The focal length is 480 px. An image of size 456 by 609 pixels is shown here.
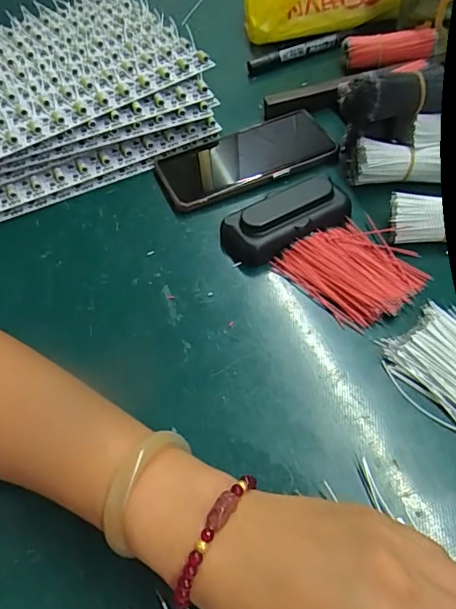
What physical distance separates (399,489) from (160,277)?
228 mm

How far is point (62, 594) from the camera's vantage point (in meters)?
0.259

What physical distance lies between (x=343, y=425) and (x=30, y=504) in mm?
196

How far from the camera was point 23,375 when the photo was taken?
0.267 metres

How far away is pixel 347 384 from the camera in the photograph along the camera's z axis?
0.316 meters

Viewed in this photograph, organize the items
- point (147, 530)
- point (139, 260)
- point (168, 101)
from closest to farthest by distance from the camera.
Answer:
point (147, 530)
point (139, 260)
point (168, 101)

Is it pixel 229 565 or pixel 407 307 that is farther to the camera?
pixel 407 307

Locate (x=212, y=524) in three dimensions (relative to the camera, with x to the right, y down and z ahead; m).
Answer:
(-0.007, 0.095, 0.206)

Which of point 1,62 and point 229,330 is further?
point 1,62

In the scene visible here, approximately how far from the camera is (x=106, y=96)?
45.5 cm

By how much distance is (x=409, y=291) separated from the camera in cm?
34.9

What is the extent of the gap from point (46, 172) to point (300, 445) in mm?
340

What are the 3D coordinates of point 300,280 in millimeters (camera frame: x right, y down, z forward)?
(57, -18, 371)

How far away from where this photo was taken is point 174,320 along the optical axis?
1.178 feet

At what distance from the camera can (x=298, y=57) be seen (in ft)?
1.786

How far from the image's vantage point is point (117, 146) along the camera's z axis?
45.6 centimetres

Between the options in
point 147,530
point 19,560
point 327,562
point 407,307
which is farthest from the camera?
point 407,307

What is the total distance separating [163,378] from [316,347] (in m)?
0.110

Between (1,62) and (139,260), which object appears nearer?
(139,260)

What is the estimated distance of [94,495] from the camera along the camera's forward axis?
223 mm

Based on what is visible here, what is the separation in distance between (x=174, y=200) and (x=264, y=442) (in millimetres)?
236

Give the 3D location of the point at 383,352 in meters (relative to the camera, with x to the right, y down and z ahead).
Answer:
(0.106, 0.033, 0.325)

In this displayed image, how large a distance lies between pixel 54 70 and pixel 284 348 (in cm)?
38.2
